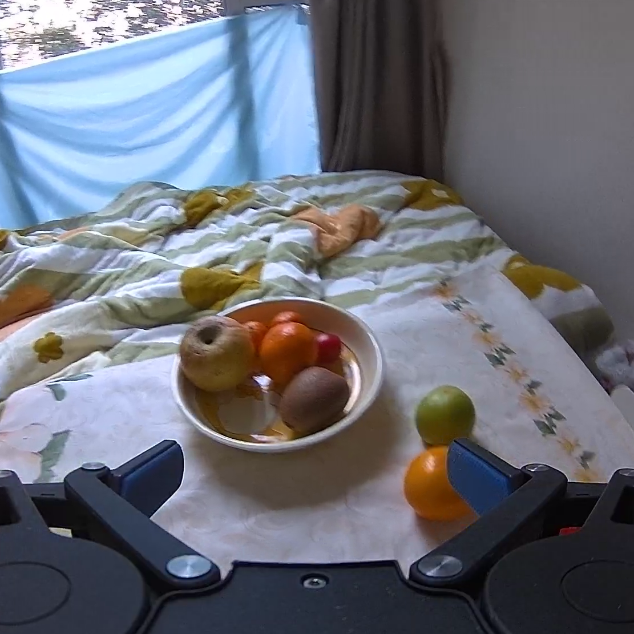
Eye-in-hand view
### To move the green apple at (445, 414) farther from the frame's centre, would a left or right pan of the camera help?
left

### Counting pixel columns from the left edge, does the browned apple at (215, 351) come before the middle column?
yes

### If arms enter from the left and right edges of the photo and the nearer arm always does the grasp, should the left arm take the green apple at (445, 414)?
no

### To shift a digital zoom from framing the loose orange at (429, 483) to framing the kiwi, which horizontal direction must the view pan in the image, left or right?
left

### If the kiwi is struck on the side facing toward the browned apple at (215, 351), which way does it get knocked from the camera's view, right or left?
right

